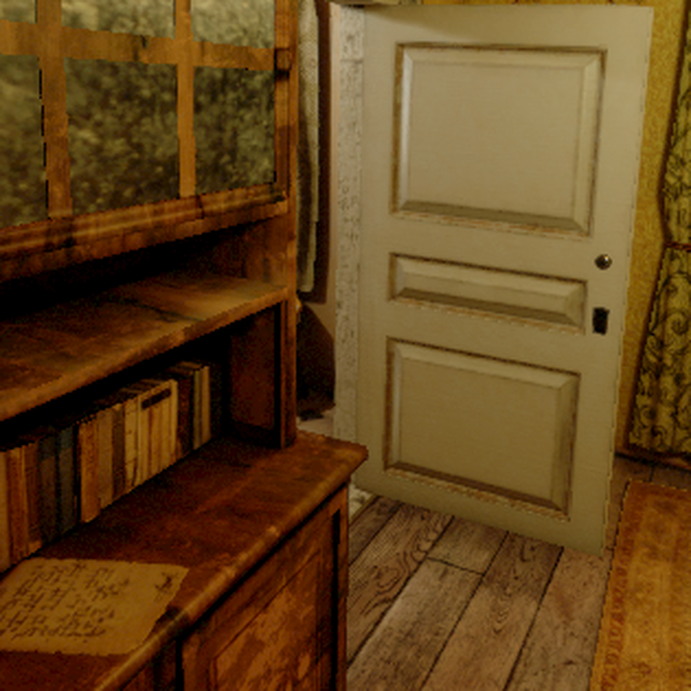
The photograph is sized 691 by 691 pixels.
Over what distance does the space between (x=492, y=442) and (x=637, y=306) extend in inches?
41.0

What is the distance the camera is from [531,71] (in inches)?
92.2

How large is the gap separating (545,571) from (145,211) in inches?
87.1

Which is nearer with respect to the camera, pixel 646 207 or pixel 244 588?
pixel 244 588

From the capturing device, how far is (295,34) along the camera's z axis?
1.47 m

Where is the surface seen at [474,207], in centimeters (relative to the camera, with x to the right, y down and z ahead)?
(50, -54, 263)

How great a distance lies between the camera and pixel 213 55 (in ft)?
4.25

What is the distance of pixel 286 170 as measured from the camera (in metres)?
1.55

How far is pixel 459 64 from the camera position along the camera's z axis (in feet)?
8.13

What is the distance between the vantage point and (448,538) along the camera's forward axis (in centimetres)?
304

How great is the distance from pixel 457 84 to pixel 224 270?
1.31 meters

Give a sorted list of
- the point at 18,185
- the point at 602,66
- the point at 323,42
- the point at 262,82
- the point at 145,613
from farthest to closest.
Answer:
the point at 323,42, the point at 602,66, the point at 262,82, the point at 145,613, the point at 18,185

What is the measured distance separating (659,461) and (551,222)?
1618 millimetres

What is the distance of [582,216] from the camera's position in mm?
2433

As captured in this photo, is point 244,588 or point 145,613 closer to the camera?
point 145,613

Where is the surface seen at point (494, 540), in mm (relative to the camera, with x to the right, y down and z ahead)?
(631, 778, 3012)

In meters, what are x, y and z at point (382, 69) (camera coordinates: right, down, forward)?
(0.14, -1.09, 2.65)

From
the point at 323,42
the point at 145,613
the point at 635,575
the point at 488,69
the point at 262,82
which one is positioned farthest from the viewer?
the point at 323,42

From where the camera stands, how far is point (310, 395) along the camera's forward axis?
4.34m

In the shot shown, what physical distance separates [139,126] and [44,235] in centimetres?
24

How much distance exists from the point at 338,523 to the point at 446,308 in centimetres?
128

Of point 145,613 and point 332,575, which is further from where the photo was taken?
point 332,575

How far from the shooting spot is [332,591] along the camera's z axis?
1847mm
